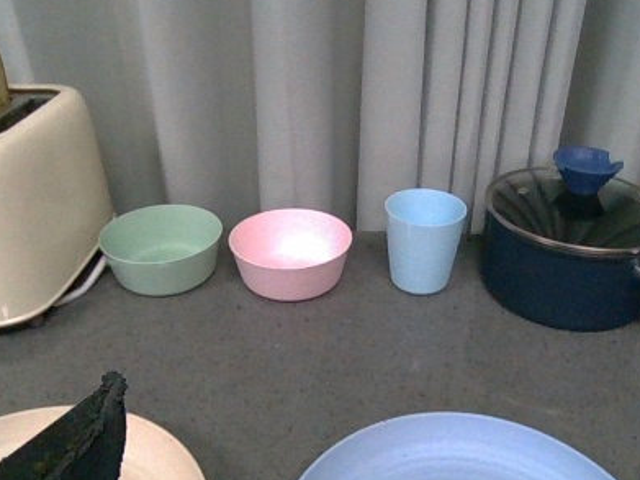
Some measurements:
[request] So how far away from us is the spot at pixel [308, 108] in this picture (meters)? Number only.
[reply] 0.664
[request] How far is the spot at pixel [472, 99] from where the picture was taken (meters)? Number only.
[reply] 0.644
[request] what depth is the spot at pixel [169, 377] at
I need it in meters. Number only.
[reply] 0.519
[request] Compute the depth of the spot at pixel [423, 285] in camera coordinates. I need it in meters. Number only.
[reply] 0.618
